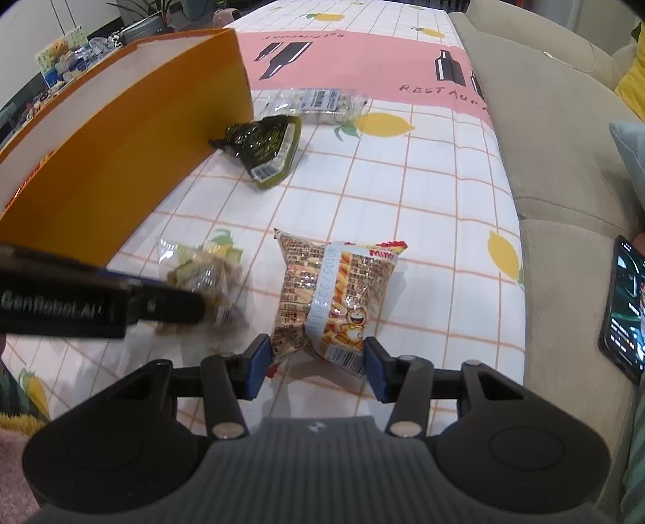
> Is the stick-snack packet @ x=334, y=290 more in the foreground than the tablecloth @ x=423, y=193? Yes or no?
yes
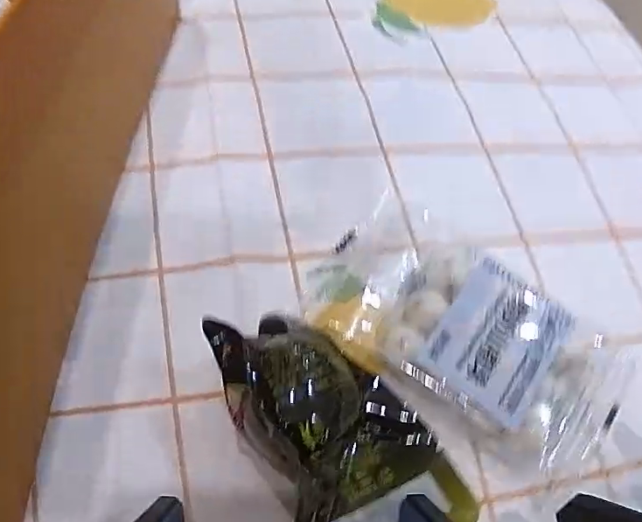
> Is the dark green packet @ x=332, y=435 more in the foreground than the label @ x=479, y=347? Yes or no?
yes
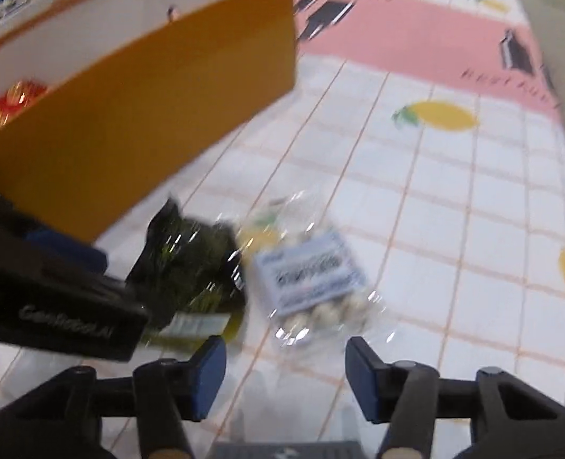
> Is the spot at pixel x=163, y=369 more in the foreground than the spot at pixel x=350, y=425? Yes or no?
yes
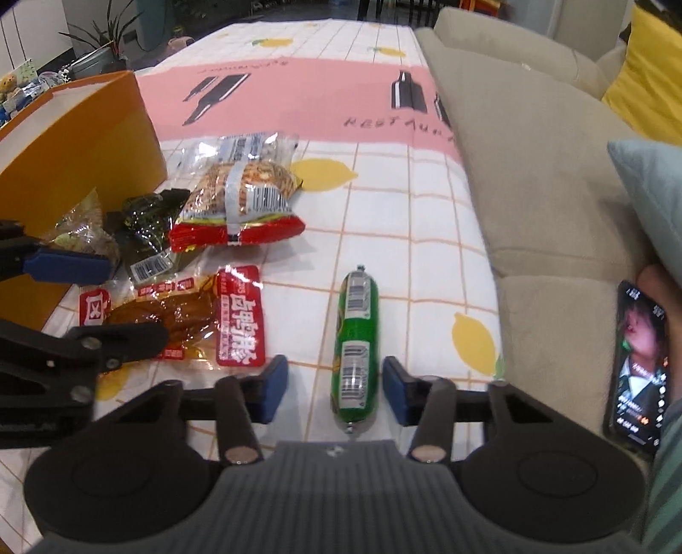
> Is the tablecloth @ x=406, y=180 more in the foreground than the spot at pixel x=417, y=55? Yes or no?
yes
